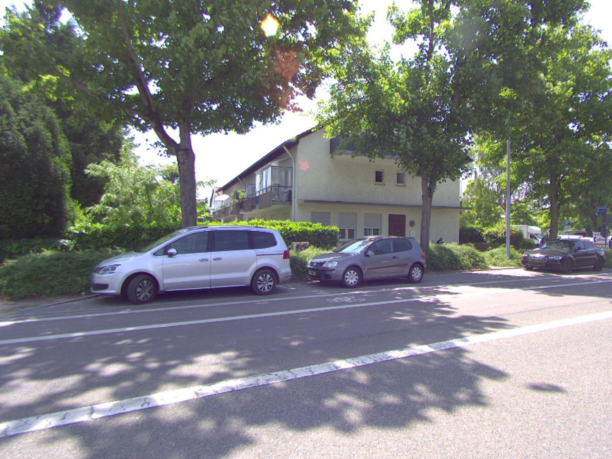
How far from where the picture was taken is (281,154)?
1006 inches

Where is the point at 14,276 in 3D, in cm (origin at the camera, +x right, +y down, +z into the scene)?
(-696, 107, 942)

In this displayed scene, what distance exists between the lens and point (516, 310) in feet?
23.4

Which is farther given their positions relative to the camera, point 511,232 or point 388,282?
point 511,232

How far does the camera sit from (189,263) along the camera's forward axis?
29.6ft

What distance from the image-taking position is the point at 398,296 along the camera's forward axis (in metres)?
9.03

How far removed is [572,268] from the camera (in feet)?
57.2

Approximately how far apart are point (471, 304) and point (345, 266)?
399 cm

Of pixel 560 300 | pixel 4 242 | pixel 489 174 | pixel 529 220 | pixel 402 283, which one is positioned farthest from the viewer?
pixel 529 220

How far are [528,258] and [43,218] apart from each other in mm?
19297

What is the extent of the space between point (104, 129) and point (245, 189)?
419 inches

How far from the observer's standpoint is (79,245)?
1359cm

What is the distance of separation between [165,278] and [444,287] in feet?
24.3

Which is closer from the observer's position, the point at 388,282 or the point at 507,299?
the point at 507,299

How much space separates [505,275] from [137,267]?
12506mm

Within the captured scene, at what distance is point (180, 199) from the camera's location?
1204 cm

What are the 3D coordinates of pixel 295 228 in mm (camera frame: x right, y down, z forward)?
(-476, -50, 17788)

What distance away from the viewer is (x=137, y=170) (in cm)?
1551

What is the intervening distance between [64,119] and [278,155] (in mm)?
15376

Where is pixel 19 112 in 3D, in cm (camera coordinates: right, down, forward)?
(-932, -366, 1285)

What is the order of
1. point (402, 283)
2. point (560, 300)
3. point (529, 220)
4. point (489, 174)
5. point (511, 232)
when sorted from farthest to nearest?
point (529, 220) > point (489, 174) > point (511, 232) > point (402, 283) > point (560, 300)

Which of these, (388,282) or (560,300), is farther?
(388,282)

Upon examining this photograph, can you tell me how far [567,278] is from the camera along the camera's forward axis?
42.5 feet
